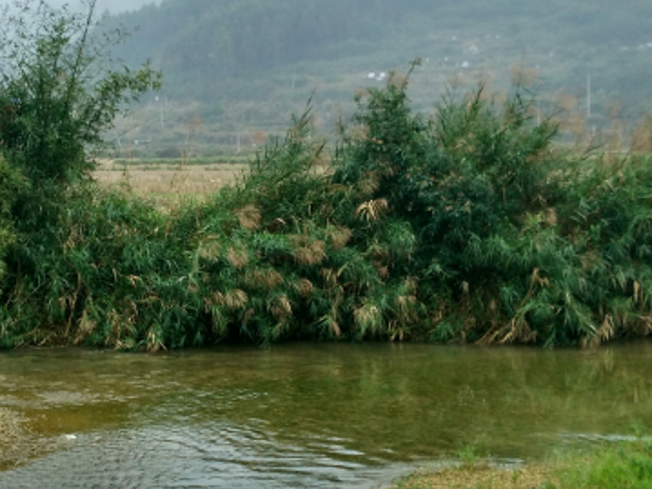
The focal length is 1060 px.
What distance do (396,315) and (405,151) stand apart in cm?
227

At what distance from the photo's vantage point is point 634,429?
8539 millimetres

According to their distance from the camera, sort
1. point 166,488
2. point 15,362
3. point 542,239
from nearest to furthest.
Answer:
1. point 166,488
2. point 15,362
3. point 542,239

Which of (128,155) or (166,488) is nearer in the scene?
(166,488)

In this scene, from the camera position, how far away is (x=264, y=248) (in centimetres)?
1332

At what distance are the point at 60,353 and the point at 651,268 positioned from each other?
24.7 ft

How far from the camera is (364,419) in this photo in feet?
30.6

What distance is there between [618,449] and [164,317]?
20.0ft

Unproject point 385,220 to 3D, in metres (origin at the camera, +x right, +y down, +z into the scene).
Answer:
(0.75, -0.31, 14.07)

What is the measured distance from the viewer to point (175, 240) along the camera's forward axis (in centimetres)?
1351

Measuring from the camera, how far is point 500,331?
44.4 ft

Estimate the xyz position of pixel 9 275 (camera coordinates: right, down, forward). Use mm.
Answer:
(-3935, 393, 12885)

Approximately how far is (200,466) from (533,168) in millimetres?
8393

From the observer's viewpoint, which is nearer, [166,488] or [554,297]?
[166,488]

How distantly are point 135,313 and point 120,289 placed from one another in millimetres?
411

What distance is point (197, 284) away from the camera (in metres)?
12.7

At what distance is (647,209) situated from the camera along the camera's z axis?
14551 millimetres

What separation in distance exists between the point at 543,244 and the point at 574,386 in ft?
9.69

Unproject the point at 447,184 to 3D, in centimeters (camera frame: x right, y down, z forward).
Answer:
(154, -78, 1422)

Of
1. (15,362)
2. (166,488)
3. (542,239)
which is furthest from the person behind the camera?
(542,239)

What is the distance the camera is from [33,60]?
13.6m

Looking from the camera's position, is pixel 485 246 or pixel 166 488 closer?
pixel 166 488

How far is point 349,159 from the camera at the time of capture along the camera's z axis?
14325 millimetres
